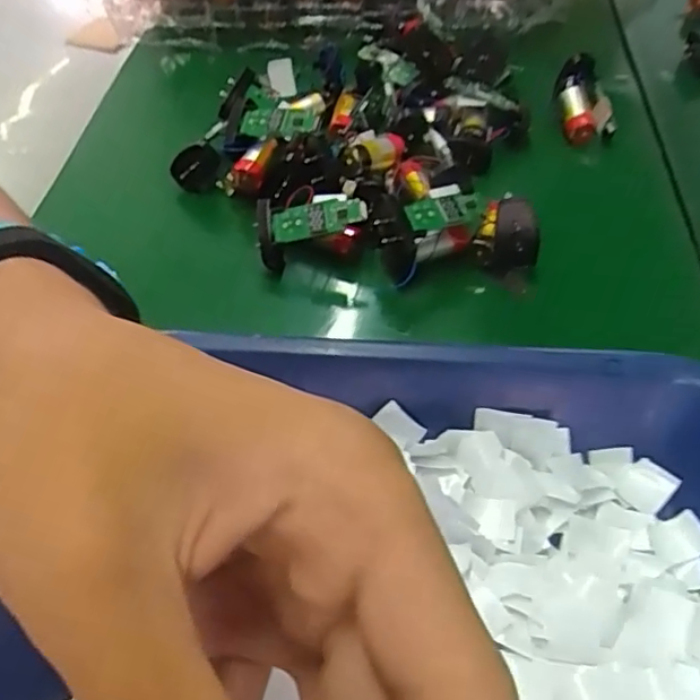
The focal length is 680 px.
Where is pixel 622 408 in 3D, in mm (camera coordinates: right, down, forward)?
(100, 22, 250)

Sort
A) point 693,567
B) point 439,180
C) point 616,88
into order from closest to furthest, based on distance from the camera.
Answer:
point 693,567
point 439,180
point 616,88

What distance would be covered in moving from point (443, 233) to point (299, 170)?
3.28 inches

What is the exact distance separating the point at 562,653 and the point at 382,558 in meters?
0.122

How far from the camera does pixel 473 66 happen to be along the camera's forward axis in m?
0.396

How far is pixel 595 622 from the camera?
19.9 centimetres

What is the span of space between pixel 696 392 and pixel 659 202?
0.205 metres

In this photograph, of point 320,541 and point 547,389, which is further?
point 547,389

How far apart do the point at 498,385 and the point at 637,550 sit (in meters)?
0.074

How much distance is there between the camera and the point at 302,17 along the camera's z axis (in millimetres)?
457

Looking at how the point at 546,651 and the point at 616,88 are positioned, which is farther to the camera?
the point at 616,88

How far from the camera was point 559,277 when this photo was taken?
1.590ft

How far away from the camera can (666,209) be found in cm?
41.0

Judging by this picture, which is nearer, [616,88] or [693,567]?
[693,567]

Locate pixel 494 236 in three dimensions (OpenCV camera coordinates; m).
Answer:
(0.067, -0.052, 0.319)

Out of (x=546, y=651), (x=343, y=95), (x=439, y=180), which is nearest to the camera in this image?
(x=546, y=651)

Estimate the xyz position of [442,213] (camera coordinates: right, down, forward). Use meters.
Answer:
(0.042, -0.061, 0.310)

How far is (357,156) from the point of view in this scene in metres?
0.330

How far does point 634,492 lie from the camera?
0.244m

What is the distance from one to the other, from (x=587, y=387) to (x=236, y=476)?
0.177 m

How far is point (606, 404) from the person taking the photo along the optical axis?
9.89 inches

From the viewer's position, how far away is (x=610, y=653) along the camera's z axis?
195 millimetres

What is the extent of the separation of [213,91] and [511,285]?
0.295 m
